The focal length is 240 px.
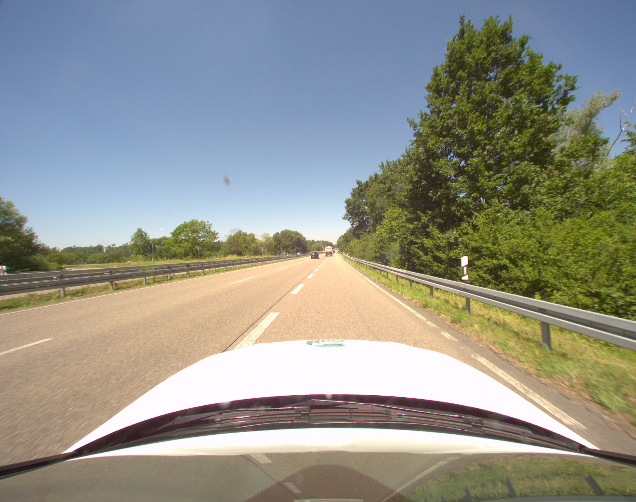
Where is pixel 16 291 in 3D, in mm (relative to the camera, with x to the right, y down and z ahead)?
(-9830, 1333, 7644)

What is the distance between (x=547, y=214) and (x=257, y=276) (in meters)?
15.0

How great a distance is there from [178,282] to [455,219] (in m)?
15.6

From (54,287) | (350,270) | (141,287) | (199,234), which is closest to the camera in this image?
(54,287)

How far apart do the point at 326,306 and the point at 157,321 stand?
166 inches

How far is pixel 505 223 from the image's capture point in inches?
326

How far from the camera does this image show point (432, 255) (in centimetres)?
1027

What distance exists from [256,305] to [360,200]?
119 feet

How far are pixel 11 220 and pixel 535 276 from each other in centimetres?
4578

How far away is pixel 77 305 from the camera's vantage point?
7.75m

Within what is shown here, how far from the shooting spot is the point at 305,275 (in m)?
16.6

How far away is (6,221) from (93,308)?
112 feet

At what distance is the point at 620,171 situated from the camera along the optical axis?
27.3ft

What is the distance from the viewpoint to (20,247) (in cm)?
2860

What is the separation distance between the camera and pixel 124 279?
11657 mm

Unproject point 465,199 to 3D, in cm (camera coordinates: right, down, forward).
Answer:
(540, -188, 895)

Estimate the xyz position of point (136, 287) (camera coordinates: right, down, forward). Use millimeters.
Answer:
(-9227, 1877, 11815)

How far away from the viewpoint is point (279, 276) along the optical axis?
16.2 m

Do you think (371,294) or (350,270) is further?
(350,270)

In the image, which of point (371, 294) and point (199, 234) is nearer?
point (371, 294)

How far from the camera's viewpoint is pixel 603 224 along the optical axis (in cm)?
728

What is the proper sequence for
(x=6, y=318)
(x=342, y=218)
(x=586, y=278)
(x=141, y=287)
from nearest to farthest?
(x=586, y=278) < (x=6, y=318) < (x=141, y=287) < (x=342, y=218)
